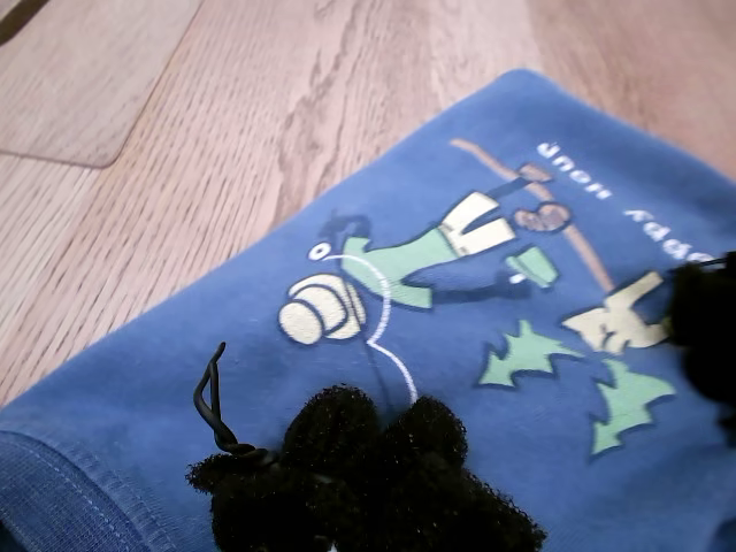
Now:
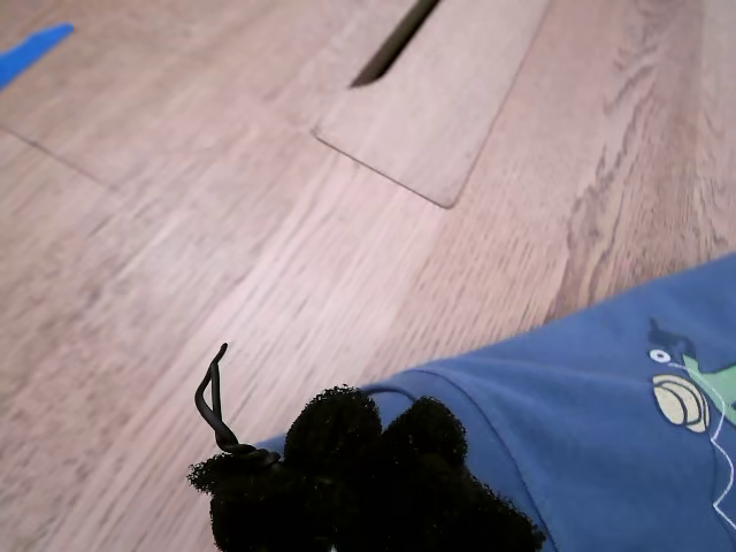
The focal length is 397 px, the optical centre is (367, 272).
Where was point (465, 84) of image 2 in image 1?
[129, 23]
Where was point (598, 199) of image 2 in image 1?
[315, 109]
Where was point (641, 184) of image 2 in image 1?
[367, 81]
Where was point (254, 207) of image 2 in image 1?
out of view
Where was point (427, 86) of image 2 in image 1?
[73, 36]
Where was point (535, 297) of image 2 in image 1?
[238, 241]
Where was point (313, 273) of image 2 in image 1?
out of view
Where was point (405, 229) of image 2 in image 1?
[35, 210]
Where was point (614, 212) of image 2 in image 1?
[337, 117]
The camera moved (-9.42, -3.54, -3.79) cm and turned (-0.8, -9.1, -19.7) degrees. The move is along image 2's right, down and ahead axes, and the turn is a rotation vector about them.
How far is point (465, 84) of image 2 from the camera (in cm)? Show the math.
Match in image 1: (129, 23)
Lens distortion: small
With the camera's turn undone = (129, 23) rotated by (0.8, 9.1, 19.7) degrees = (295, -22)
Parallax in x = 295 − 465 = -170 px
Pixels from centre = 295 − 367 = -72 px
Depth = (focal length × move right − pixels from centre × move ahead) / parallax = (397 × (-9.42) − (-72) × (-3.79)) / (-170) = (-3739.74 − 272.88) / (-170) = -4012.62 / (-170) = 23.6 cm
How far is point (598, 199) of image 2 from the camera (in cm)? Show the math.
Match in image 1: (315, 109)
Lens distortion: small
With the camera's turn undone = (315, 109) rotated by (0.8, 9.1, 19.7) degrees = (436, 105)
Parallax in x = 436 − 598 = -162 px
Pixels from centre = 436 − 367 = 69 px
Depth = (focal length × move right − pixels from centre × move ahead) / parallax = (397 × (-9.42) − 69 × (-3.79)) / (-162) = (-3739.74 − (-261.51)) / (-162) = -3478.23 / (-162) = 21.5 cm
